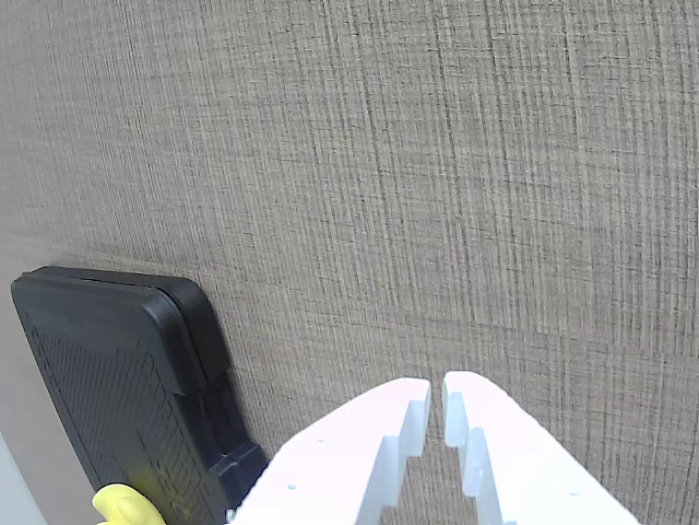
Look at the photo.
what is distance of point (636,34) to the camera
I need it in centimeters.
~8.5 centimeters
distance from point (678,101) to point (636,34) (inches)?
~0.5 inches
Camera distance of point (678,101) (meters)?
~0.086 meters
